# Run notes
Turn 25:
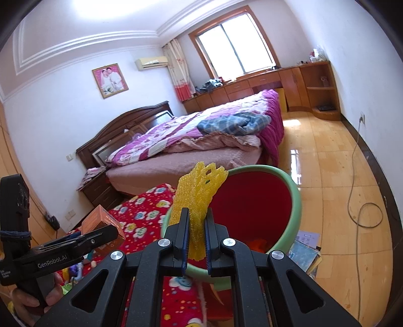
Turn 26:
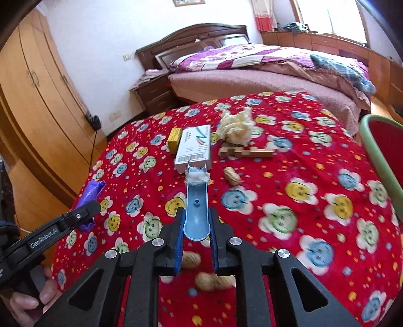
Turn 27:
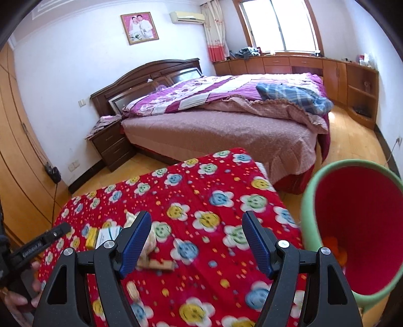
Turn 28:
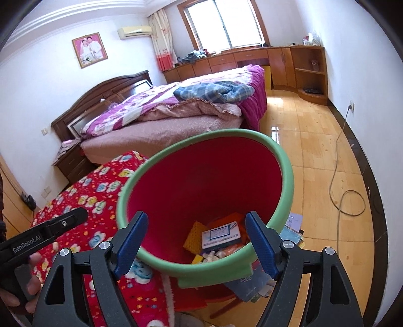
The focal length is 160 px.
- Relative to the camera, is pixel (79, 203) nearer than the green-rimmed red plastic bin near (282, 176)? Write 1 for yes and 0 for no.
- 0
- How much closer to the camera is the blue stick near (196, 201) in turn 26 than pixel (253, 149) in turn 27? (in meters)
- 0.51 m
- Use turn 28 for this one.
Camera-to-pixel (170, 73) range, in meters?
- approximately 2.96 m
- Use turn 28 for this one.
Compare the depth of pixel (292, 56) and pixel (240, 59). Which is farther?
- pixel (240, 59)
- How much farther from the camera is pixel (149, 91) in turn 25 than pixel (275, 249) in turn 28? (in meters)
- 2.70 m
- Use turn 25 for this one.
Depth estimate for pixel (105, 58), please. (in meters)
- approximately 1.94 m
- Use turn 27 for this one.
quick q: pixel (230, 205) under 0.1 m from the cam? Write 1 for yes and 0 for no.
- 0
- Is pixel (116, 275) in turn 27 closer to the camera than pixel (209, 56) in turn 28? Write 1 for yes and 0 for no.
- 1
